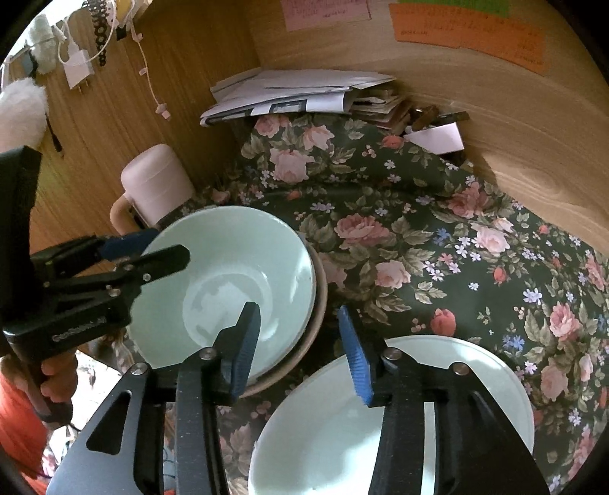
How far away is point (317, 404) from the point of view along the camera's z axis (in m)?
0.132

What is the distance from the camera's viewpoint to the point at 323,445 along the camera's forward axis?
122mm

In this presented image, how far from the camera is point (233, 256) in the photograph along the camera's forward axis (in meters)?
0.200

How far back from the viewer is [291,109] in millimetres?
214

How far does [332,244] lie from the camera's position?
251mm

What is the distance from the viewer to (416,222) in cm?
24.3

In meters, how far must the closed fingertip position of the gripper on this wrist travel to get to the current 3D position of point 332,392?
0.062

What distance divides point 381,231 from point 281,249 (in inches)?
4.93

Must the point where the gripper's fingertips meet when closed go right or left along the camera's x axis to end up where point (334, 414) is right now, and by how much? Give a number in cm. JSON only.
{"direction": "right", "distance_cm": 2.4}

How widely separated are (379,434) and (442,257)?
0.174m

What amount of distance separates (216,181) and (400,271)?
0.937 feet

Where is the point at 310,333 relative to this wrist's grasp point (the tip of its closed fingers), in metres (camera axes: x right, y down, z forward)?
(0.006, 0.013, 0.008)

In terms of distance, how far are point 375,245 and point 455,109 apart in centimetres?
22.7

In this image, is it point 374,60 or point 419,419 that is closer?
point 419,419

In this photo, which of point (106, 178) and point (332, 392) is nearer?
point (332, 392)

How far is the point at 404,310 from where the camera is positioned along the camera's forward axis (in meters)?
0.185

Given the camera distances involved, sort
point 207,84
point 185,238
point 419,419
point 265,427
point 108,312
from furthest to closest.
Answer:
1. point 207,84
2. point 185,238
3. point 265,427
4. point 108,312
5. point 419,419

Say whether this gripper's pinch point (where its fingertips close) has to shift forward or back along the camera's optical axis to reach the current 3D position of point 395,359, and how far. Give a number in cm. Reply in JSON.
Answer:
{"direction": "back", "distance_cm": 5.7}

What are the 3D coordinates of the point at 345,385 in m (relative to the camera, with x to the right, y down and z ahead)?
(0.031, 0.090, 0.138)

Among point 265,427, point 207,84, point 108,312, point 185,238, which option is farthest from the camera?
point 207,84

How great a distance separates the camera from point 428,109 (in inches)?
8.62

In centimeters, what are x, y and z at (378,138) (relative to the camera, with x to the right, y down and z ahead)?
(8.4, -11.8, 21.5)

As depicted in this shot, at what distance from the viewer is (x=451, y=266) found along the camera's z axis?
19.8cm

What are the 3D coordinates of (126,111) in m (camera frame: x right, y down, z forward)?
(-0.233, -0.189, 0.209)

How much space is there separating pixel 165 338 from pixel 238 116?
25.2 cm

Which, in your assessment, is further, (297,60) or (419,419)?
(297,60)

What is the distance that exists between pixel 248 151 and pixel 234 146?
10.3cm
